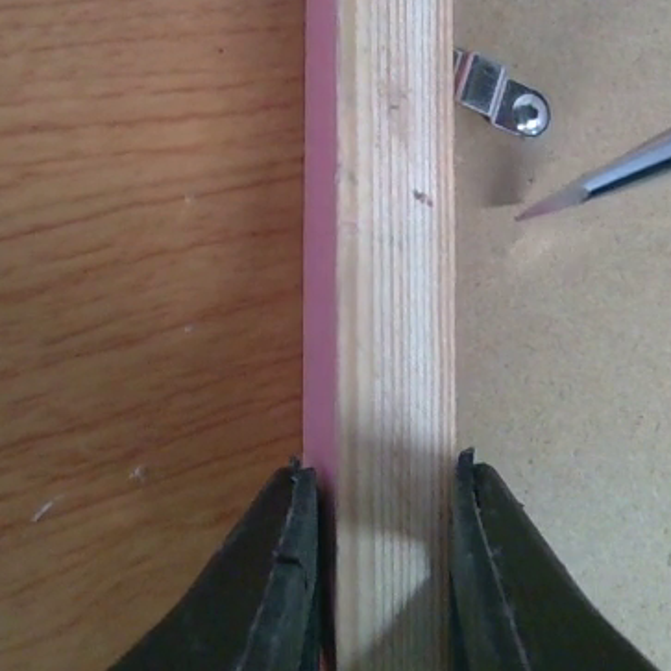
### How far should the hand move laterally to line up with the small metal clip at column 511, row 106? Roughly is fine.
Right 19 mm.

### Gripper frame: the small metal clip at column 511, row 106's up/down offset from the tool axis? Roughly is fine.
Up 46 mm.

### 54 mm forward along the gripper axis — would that still leave it short of the small metal clip at column 511, row 106? (Y/N)
N.

